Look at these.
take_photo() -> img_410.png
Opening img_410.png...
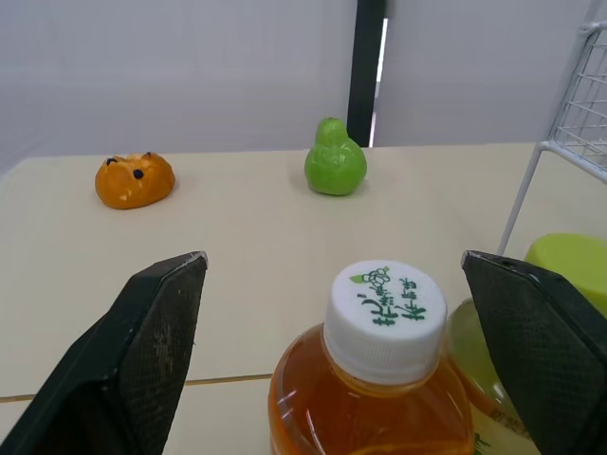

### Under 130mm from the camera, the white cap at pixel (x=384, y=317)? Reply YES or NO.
YES

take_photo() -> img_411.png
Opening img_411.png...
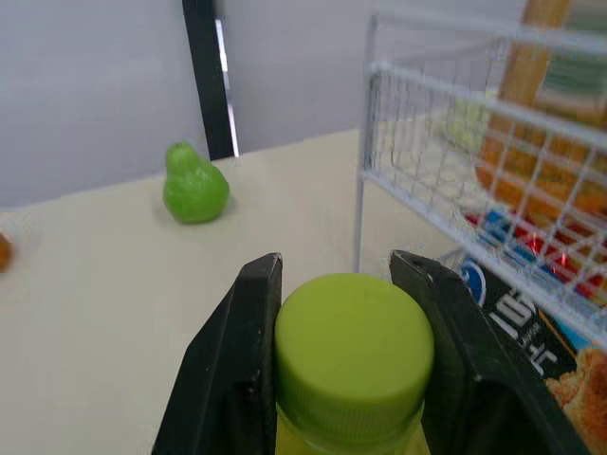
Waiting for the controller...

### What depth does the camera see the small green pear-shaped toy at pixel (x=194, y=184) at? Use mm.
396mm

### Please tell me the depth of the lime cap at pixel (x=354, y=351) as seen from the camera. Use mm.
66mm

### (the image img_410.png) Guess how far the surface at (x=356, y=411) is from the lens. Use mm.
95mm

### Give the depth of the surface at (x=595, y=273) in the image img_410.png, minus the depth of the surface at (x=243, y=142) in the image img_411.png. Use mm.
-606mm

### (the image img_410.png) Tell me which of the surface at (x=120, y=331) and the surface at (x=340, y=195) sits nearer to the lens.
the surface at (x=120, y=331)

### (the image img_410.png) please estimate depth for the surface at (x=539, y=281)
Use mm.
73mm

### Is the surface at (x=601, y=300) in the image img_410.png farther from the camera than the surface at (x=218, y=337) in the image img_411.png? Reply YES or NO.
YES

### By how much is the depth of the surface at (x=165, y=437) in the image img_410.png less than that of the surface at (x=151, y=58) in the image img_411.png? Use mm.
506mm

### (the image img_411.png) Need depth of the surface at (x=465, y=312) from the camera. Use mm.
67mm

